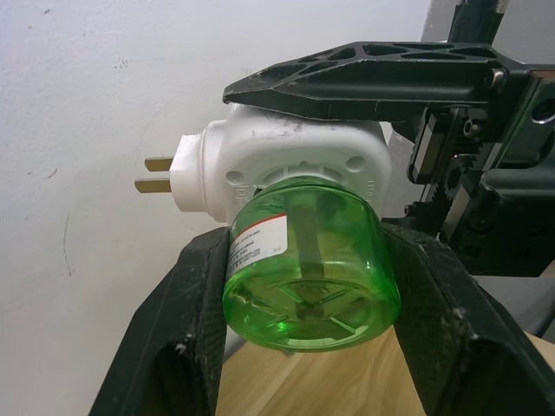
Depth to the green liquid bottle at <306, 259>, please.
A. 1.0 cm
B. 6.9 cm
C. 2.0 cm
D. 3.7 cm

B.

Tell me the distance from the viewpoint to the mosquito repellent heater at <295, 159>.
A. 9.0 cm
B. 5.5 cm
C. 3.3 cm

A.

The surface at <462, 153>: more than 4 cm from the lens or not?
A. No
B. Yes

B.

How far is the surface at <447, 159> from me, looking through this camera?
A. 6.4 cm
B. 10.4 cm
C. 17.0 cm
D. 3.9 cm

B.

So how far away from us is the surface at <277, 156> in this picture?
A. 14.7 cm
B. 9.0 cm
C. 24.1 cm

B.

Could you estimate how far the surface at <248, 61> is from the camera?
A. 70.8 cm
B. 38.4 cm
C. 11.3 cm
D. 20.9 cm

D.

Which is farther away in this picture, the surface at <440, 212> or the surface at <324, 177>?
A. the surface at <324, 177>
B. the surface at <440, 212>

B.

